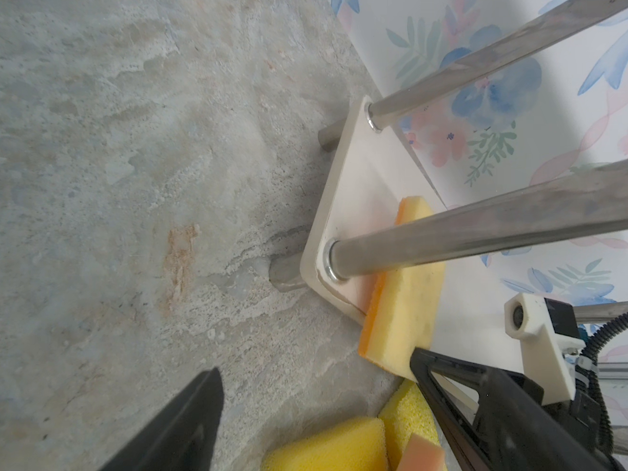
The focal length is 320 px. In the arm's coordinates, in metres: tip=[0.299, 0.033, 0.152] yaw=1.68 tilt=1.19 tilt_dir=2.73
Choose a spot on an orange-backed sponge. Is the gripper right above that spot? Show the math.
Orange-backed sponge: pixel (398, 327)
Spot straight below the gripper: (145, 386)
Gap right in the picture ≈ 0.126 m
Gap up in the picture ≈ 0.032 m
Picture right, in the arm's axes = (cos(yaw), sin(yaw)) = (cos(1.68), sin(1.68)) = (-0.109, 0.994)
Picture up, in the arm's axes = (-sin(yaw), cos(yaw)) = (-0.994, -0.109)
Move = gap right × picture right + gap up × picture up = 0.126 × (-0.109, 0.994) + 0.032 × (-0.994, -0.109) = (-0.046, 0.122) m
New position = tip + move = (0.299, 0.033) + (-0.046, 0.122) = (0.253, 0.155) m
Length of the move = √((-0.046)² + 0.122²) = 0.130 m
Lined up (within 0.02 m)? 0.130 ≥ 0.02, so no
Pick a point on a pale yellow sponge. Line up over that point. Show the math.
Pale yellow sponge: pixel (344, 454)
Spot straight below the gripper: (145, 386)
Gap right in the picture ≈ 0.142 m
Gap up in the picture ≈ -0.045 m
Picture right, in the arm's axes = (cos(yaw), sin(yaw)) = (cos(1.68), sin(1.68)) = (-0.109, 0.994)
Picture up, in the arm's axes = (-sin(yaw), cos(yaw)) = (-0.994, -0.109)
Move = gap right × picture right + gap up × picture up = 0.142 × (-0.109, 0.994) + (-0.045) × (-0.994, -0.109) = (0.029, 0.146) m
New position = tip + move = (0.299, 0.033) + (0.029, 0.146) = (0.328, 0.179) m
Length of the move = √(0.029² + 0.146²) = 0.149 m
Lined up before the move (within 0.02 m)? 0.149 ≥ 0.02, so no
